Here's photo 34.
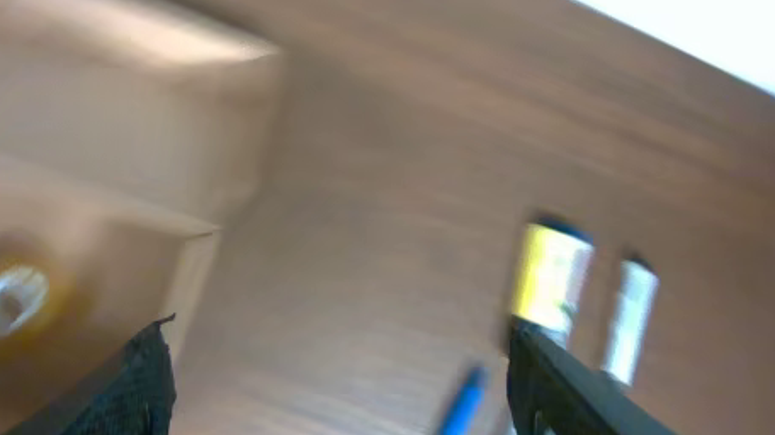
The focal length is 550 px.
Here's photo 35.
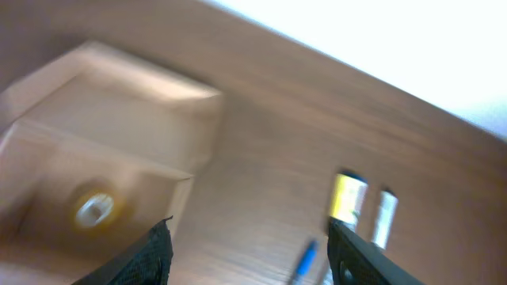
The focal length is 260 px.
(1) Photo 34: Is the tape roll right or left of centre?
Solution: Left.
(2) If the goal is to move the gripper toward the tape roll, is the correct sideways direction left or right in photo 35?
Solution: Left.
